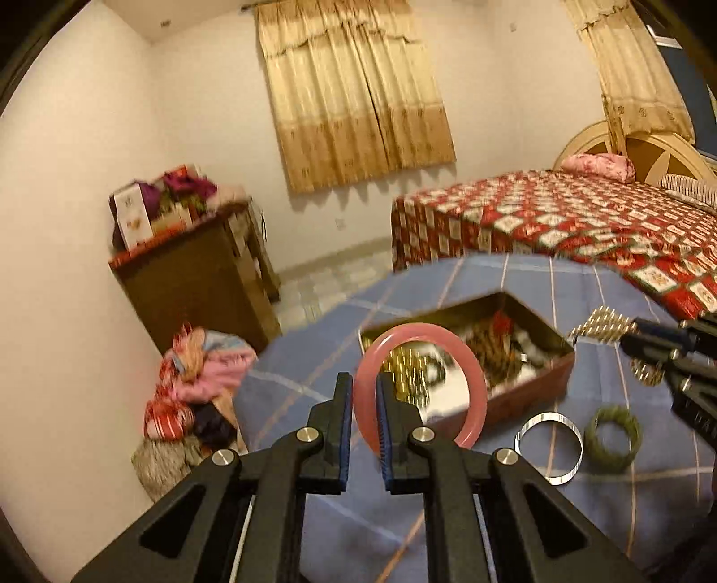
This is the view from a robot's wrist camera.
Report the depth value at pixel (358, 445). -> 23.4 centimetres
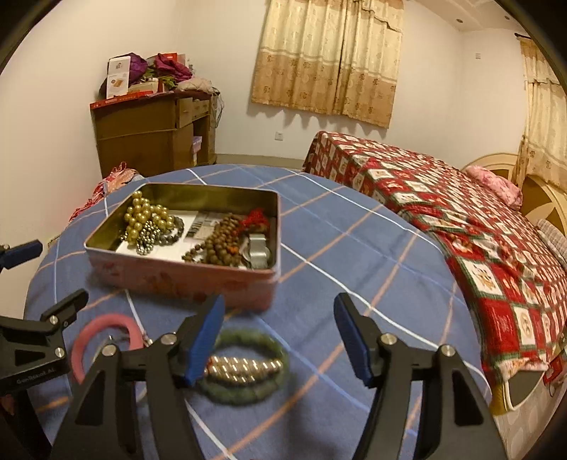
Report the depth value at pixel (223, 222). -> 25.6 centimetres
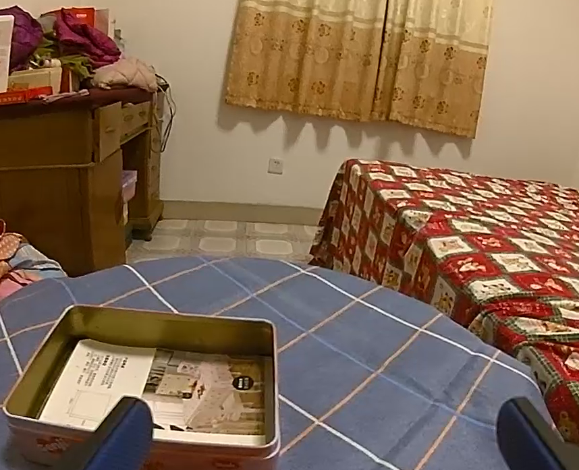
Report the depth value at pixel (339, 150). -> 241.0 centimetres
